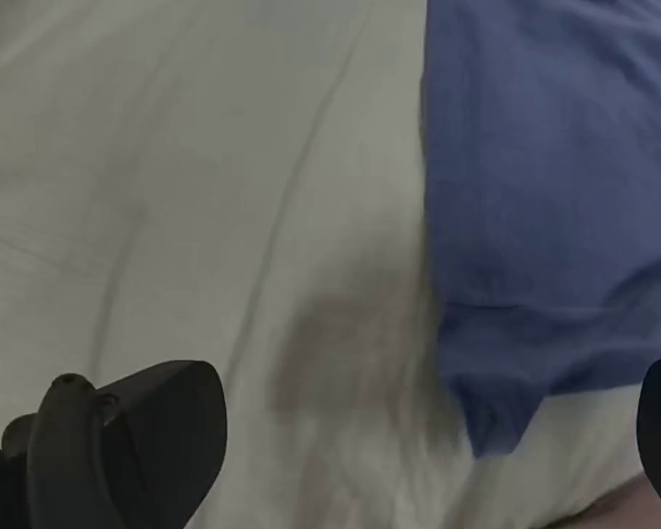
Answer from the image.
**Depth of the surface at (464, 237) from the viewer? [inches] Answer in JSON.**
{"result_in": 6.1}

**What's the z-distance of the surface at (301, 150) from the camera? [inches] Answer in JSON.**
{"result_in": 6.6}

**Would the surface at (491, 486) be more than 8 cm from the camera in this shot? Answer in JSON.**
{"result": true}

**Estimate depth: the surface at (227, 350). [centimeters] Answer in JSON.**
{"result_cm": 15.4}

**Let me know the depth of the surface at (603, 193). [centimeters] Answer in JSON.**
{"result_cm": 14.6}

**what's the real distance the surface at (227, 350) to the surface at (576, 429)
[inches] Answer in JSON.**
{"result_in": 5.4}

